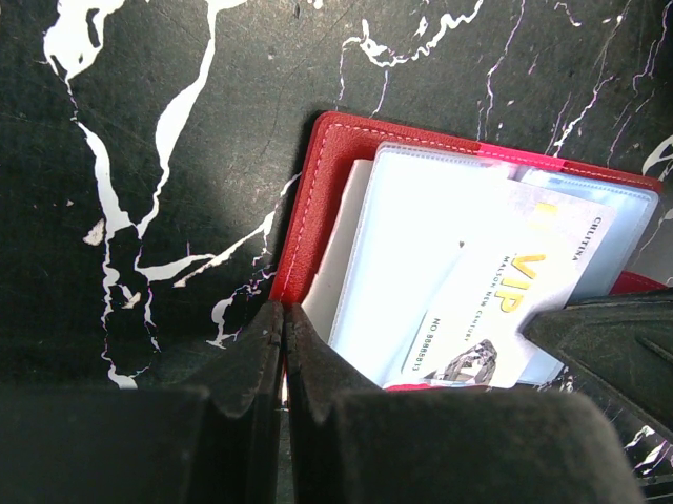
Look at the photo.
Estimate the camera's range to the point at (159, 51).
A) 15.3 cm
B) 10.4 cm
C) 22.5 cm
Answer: B
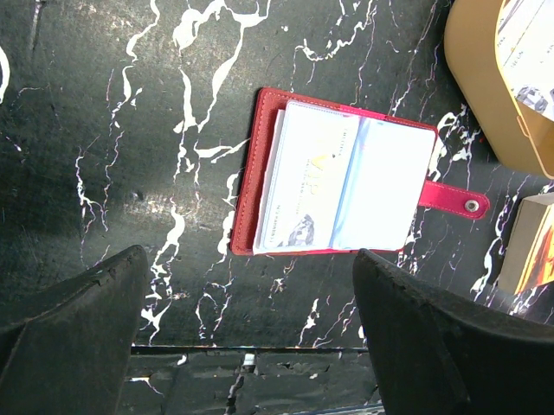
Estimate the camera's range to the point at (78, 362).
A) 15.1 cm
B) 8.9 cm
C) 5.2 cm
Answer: B
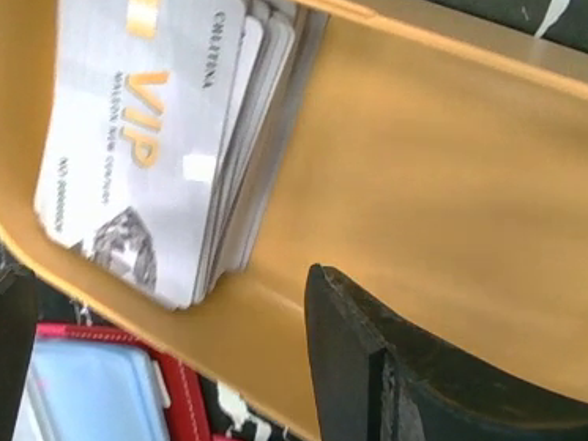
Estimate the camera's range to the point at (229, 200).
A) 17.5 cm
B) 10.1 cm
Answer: A
